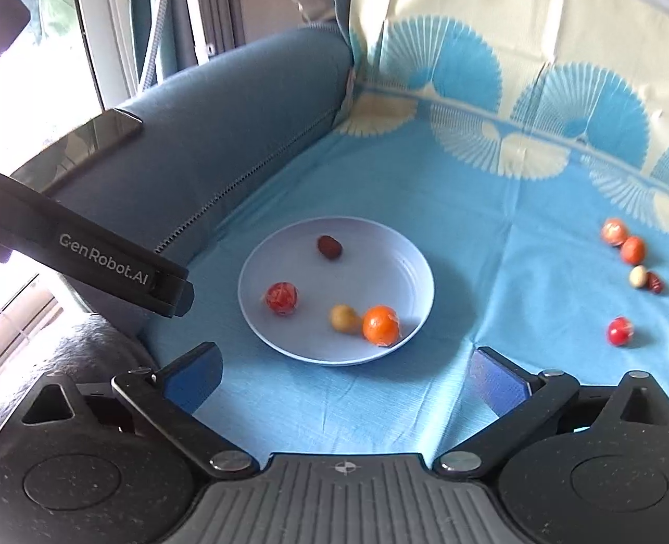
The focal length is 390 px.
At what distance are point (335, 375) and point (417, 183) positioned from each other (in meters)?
0.331

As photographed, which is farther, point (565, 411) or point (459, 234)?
point (459, 234)

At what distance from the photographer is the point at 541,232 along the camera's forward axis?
1.556 feet

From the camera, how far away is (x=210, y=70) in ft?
1.622

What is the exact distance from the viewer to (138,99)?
1.407ft

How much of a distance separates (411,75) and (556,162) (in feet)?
1.029

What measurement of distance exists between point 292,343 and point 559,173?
519 millimetres

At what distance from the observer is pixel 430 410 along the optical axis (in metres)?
0.319

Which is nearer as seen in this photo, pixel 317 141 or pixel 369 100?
pixel 317 141

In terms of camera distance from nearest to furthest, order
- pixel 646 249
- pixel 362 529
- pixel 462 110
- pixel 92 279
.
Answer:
pixel 362 529 < pixel 92 279 < pixel 646 249 < pixel 462 110

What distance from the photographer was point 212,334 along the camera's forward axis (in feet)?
1.234

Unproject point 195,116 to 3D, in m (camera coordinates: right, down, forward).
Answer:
(-0.173, -0.189, 0.433)

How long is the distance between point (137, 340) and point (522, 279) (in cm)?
43.0

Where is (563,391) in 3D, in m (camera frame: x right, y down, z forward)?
(0.054, 0.029, 0.078)

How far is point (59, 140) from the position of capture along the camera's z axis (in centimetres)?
34.1

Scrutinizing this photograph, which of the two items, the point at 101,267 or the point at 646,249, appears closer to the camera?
the point at 101,267

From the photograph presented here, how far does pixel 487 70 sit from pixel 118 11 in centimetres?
100.2

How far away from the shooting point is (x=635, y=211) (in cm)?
49.5

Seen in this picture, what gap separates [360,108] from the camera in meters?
0.709

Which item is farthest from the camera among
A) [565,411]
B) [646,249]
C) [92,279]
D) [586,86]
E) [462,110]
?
[462,110]

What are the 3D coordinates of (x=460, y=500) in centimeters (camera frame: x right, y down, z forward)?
(1.8, 3.4, 4.9)

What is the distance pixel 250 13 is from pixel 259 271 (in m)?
0.943

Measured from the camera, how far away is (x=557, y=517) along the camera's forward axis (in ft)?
0.132
